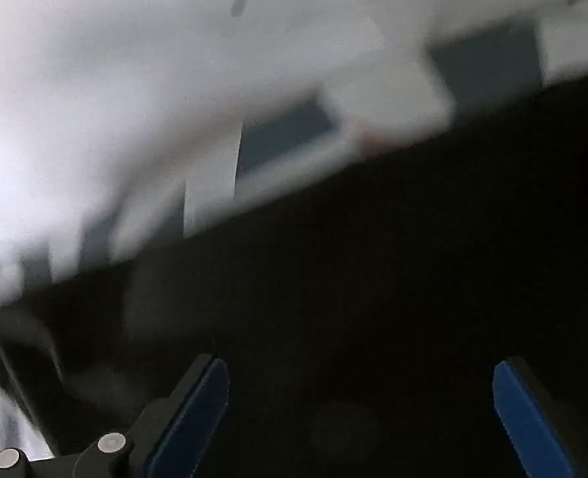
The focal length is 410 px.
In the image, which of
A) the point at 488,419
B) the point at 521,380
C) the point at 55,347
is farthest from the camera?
the point at 55,347

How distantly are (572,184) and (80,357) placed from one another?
446 millimetres

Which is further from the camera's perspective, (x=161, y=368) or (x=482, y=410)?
(x=161, y=368)

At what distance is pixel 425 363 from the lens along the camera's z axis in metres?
0.20

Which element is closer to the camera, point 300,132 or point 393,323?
point 393,323

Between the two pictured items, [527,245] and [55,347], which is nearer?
[527,245]

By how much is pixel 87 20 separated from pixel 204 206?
192mm

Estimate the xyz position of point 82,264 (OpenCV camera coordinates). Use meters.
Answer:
(-0.256, 0.029, 0.439)

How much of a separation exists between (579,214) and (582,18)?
7.60 inches

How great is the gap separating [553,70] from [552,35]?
4.2 cm

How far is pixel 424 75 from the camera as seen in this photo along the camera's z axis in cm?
29.1

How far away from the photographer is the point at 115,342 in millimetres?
339

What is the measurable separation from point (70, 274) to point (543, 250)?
0.47 meters

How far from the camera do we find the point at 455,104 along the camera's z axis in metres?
0.27

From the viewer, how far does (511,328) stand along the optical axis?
183mm

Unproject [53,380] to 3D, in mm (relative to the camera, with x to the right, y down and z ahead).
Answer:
(-276, 152, 376)

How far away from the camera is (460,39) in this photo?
28.4 cm

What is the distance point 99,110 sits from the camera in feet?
1.06

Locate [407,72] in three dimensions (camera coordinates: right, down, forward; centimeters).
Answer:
(8.8, -13.6, 30.0)

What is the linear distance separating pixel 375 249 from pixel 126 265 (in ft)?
0.83

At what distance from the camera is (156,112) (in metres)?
0.34

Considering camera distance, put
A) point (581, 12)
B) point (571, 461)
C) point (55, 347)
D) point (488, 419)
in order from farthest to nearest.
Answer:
point (55, 347)
point (581, 12)
point (488, 419)
point (571, 461)

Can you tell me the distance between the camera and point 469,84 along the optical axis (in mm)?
267
